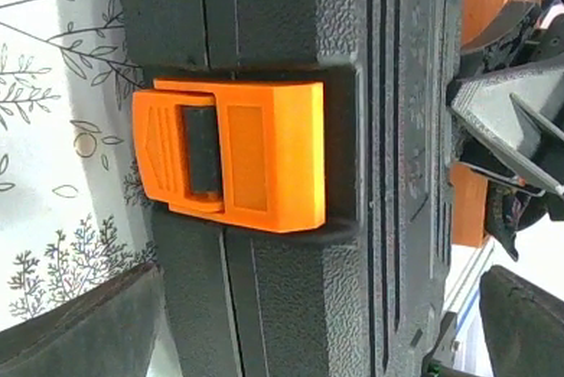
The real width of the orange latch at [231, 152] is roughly 3.7cm.
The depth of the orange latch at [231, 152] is 14.1cm.
